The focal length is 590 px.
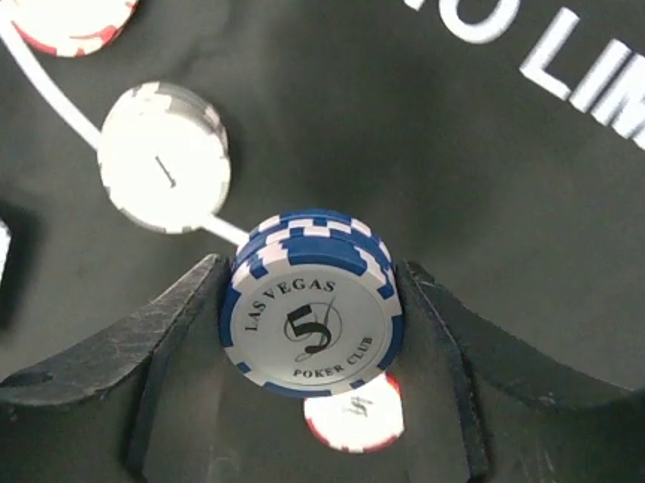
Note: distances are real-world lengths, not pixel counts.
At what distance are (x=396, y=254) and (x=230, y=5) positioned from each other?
3.83 inches

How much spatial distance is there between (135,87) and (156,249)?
0.058 m

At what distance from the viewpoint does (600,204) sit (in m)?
0.191

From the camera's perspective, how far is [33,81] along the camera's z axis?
0.181 m

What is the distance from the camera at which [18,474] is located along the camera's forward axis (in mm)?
52

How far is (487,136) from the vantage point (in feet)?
0.598

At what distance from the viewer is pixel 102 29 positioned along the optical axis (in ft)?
0.539

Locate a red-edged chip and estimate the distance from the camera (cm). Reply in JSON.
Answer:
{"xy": [356, 413], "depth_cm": 23.3}

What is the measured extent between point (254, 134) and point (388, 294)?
84 millimetres

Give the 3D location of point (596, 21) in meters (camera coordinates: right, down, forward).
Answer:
(0.079, -0.064, 0.165)

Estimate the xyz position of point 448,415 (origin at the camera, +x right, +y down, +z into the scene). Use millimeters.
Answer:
(18, 25, 87)

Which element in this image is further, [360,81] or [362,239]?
[360,81]

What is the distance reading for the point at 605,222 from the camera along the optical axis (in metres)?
0.194

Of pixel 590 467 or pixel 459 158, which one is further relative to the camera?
pixel 459 158

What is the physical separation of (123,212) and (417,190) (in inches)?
3.72

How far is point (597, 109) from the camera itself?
0.579ft

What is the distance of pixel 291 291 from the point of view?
12.3 cm

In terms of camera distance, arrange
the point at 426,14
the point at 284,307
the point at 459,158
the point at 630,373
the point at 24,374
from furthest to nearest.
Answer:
the point at 630,373, the point at 459,158, the point at 426,14, the point at 284,307, the point at 24,374
